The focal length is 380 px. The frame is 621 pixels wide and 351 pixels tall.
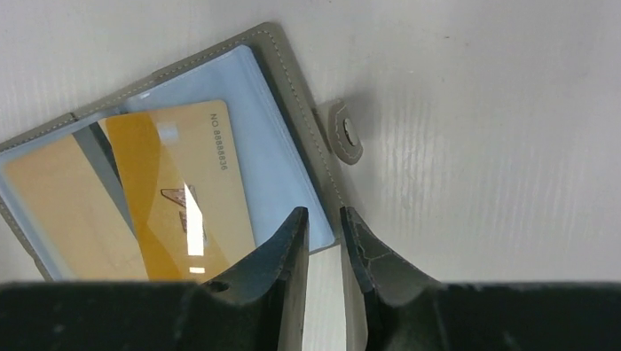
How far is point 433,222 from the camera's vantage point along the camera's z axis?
0.18 m

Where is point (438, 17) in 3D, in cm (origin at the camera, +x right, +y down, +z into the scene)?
(5.4, -6.7, 15.8)

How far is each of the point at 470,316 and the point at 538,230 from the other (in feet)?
0.57

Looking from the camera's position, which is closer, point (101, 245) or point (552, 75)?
point (552, 75)

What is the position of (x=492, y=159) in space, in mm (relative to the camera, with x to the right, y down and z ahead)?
(83, -7, 170)

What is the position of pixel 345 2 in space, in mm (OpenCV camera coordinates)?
(15, -73, 160)

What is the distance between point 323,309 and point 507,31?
15.5 centimetres

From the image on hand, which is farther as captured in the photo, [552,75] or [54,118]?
[54,118]

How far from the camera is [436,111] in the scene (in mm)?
167

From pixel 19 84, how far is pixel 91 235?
7.7 cm

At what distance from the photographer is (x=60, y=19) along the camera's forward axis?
172mm

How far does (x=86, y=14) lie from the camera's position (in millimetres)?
170

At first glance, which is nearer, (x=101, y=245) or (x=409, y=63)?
(x=409, y=63)

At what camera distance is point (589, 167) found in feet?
0.55

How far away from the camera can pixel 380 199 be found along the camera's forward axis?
0.18 m

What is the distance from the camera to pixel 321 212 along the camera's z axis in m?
0.18

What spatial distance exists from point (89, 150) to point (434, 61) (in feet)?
0.52

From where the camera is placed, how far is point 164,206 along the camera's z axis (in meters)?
0.18

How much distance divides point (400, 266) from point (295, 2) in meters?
0.12

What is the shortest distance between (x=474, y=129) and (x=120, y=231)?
0.553ft

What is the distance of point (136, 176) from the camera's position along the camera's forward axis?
174 millimetres
